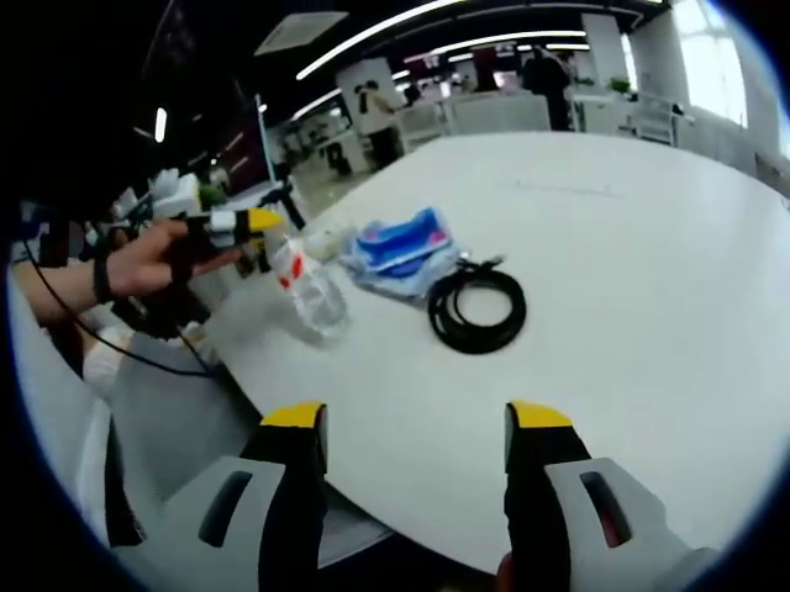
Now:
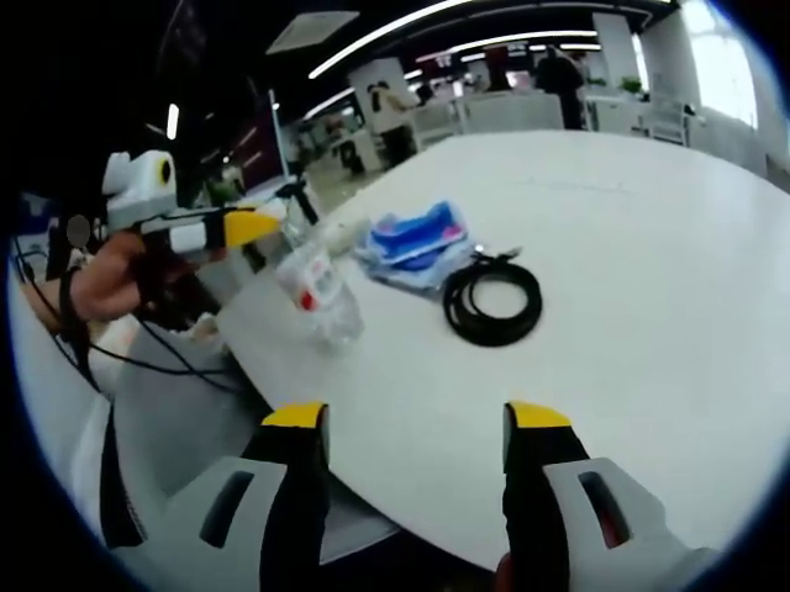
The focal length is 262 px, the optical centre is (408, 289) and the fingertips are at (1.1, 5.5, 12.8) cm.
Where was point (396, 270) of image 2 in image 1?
[382, 277]
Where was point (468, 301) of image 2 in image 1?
[452, 309]
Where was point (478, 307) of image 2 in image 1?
[463, 315]
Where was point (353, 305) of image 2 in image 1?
[343, 310]
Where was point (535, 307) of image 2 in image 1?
[519, 314]
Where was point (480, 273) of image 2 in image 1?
[465, 280]
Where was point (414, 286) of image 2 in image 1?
[399, 294]
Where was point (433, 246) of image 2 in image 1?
[419, 252]
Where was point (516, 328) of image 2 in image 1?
[500, 336]
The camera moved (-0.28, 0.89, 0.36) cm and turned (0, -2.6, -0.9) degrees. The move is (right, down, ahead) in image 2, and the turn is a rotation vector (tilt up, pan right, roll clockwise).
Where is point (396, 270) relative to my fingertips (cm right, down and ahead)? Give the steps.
In image 1: (382, 277)
Lens distortion: small
Corrected for the turn = (382, 277) rotated by (0, 2.6, 0.9) degrees = (394, 277)
Disparity in y = 277 - 270 = 7 px, too small to triangulate
Estimated depth ≈ 35.9 cm
Right of the camera ≈ -1.5 cm
Down from the camera ≈ -2.5 cm
Offset = (right, down, depth) - fingertips = (-1.5, -2.5, 35.9) - (1.1, 5.5, 12.8) = (-2.6, -8.0, 23.1) cm
Would the fingertips close on that exact spot? no
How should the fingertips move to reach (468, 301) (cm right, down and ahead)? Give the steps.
In image 1: (452, 309)
Lens distortion: small
Corrected for the turn = (452, 309) rotated by (0, 2.6, 0.9) degrees = (464, 310)
Disparity in y = 310 - 301 = 9 px, too small to triangulate
Estimated depth ≈ 28.1 cm
Right of the camera ≈ 6.6 cm
Down from the camera ≈ 1.3 cm
Offset = (right, down, depth) - fingertips = (6.6, 1.3, 28.1) - (1.1, 5.5, 12.8) = (5.5, -4.2, 15.3) cm
Would the fingertips close on that exact spot? no
